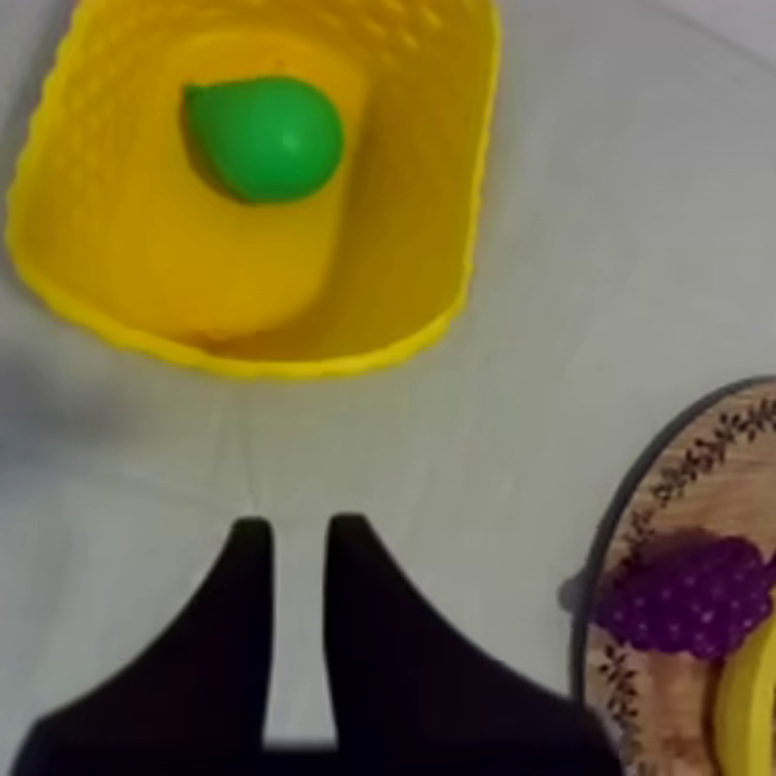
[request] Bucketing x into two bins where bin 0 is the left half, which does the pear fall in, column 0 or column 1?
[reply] column 0
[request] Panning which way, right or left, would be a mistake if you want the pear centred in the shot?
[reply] right
